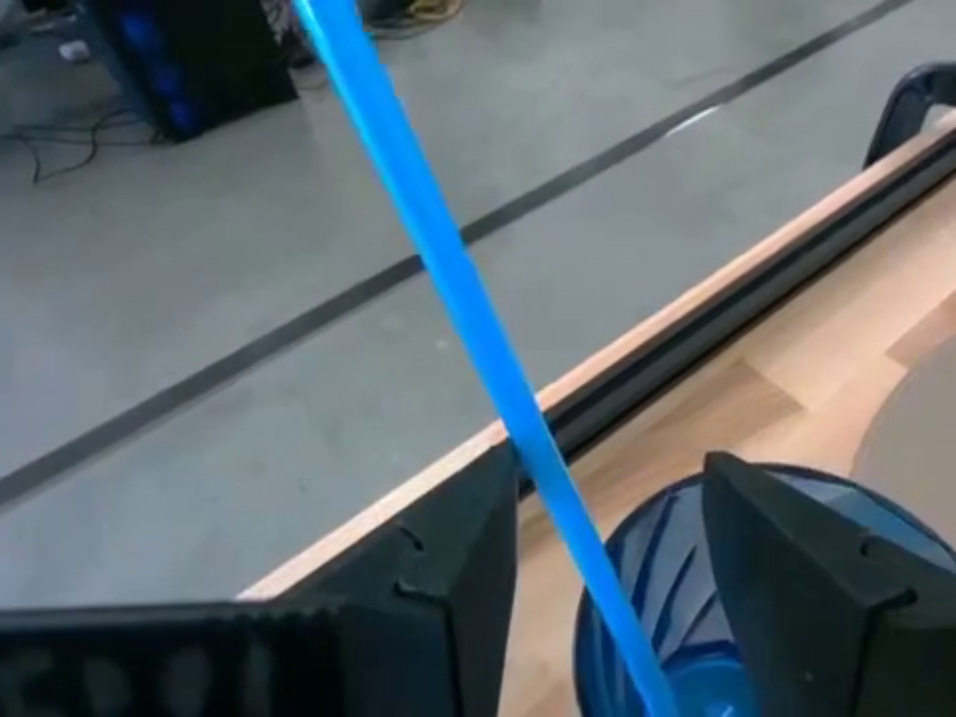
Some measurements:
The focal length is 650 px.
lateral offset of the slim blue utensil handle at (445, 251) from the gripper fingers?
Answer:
left 2.5 cm
